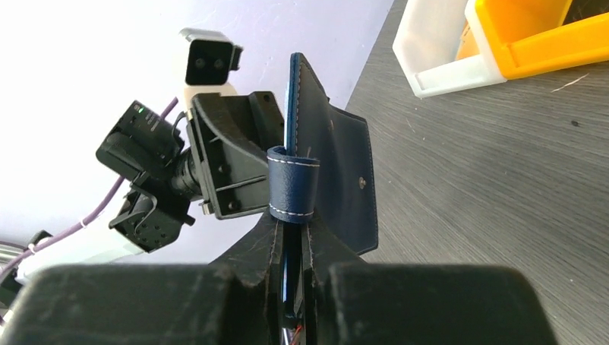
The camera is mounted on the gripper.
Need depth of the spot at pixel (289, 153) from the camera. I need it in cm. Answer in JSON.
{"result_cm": 12.0}

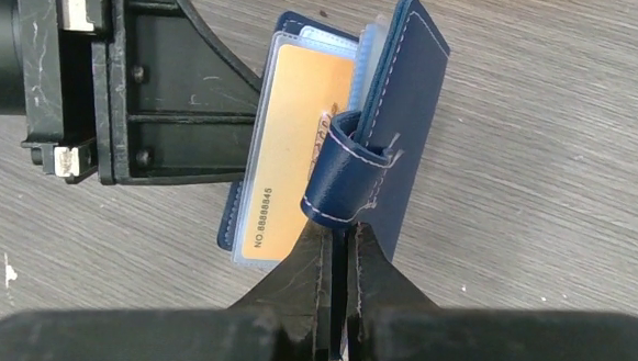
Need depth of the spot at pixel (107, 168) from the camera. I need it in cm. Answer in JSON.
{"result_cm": 16.5}

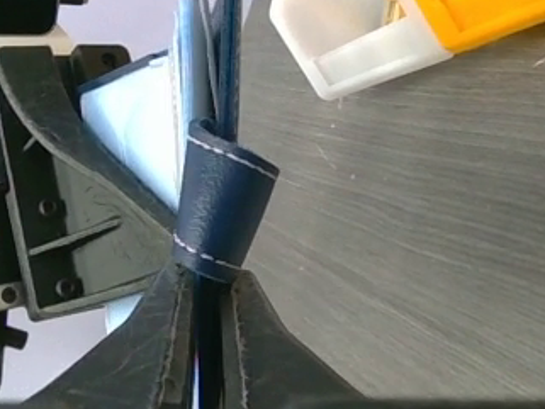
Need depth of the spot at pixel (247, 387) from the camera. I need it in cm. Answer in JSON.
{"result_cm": 8.3}

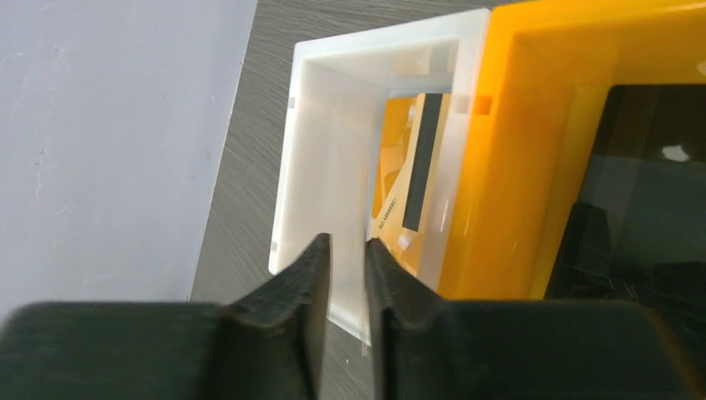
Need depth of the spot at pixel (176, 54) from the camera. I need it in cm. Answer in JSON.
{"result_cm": 42.4}

